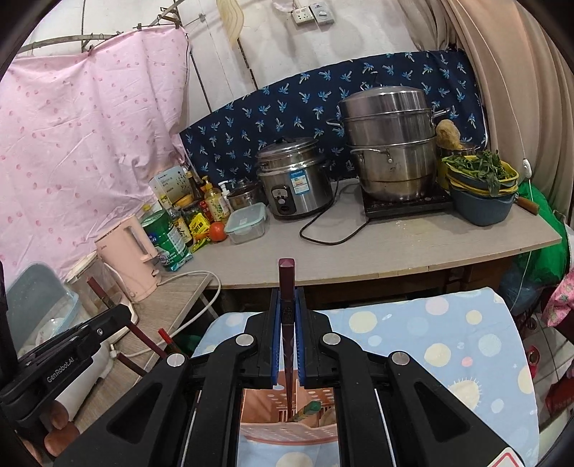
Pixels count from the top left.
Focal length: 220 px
Query: please estimate depth for the spot at column 364, row 107
Reply in plain English.
Result: Looking through the camera, the spot at column 364, row 107 is about 0.475 metres away.
Query: Is the basket at pixel column 287, row 428 farther from the camera than the spot at column 294, row 216, or is it the other way around? Reply in plain English.
Result: Of the two, the basket at pixel column 287, row 428 and the spot at column 294, row 216, the farther is the spot at column 294, row 216.
Query: When you look at this picture and think about how far things are from the camera, which would you say is nearer, the spot at column 379, row 179 or the spot at column 465, row 175? Reply in plain English.
Result: Between the spot at column 379, row 179 and the spot at column 465, row 175, the lens is nearest to the spot at column 465, row 175.
Query: how much farther is the spot at column 249, row 196 compared to the spot at column 157, row 338
Reply in plain English.
Result: Behind the spot at column 157, row 338, at a greater camera distance, sits the spot at column 249, row 196, by 0.538 metres.
